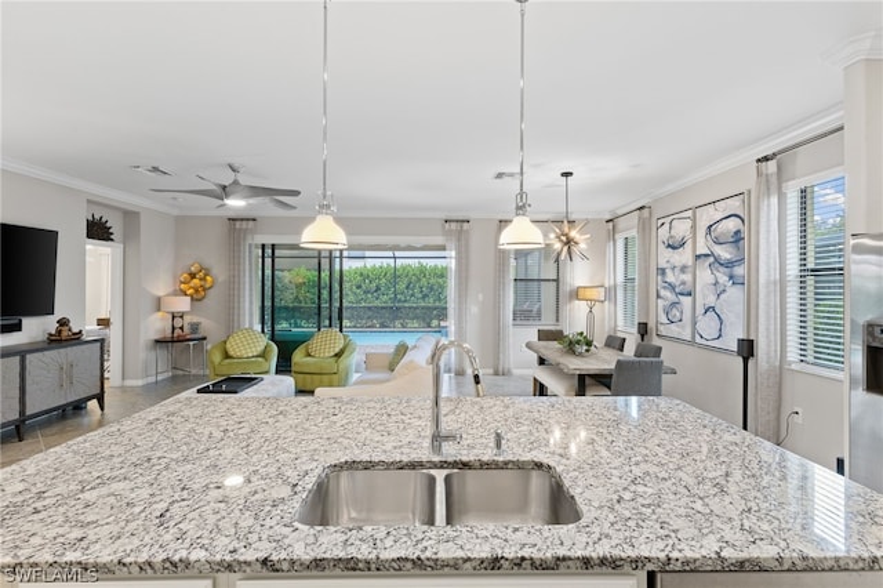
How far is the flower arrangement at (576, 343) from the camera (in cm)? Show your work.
Endpoints: (558, 343), (594, 343)
Physical size ~ 36.0 cm
Apparent size = 594 - 558 = 36 px
Focal length ~ 450 px
Depth = focal length * physical size / apparent size = 450 * 36.0 / 36 = 450.0 cm
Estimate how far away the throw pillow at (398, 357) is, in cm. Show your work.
Endpoints: (406, 342), (387, 370)
Physical size ~ 40.2 cm
Apparent size = sqrt((406 - 387)**2 + (370 - 342)**2) = 34 px
Depth = focal length * physical size / apparent size = 450 * 40.2 / 34 = 532.1 cm
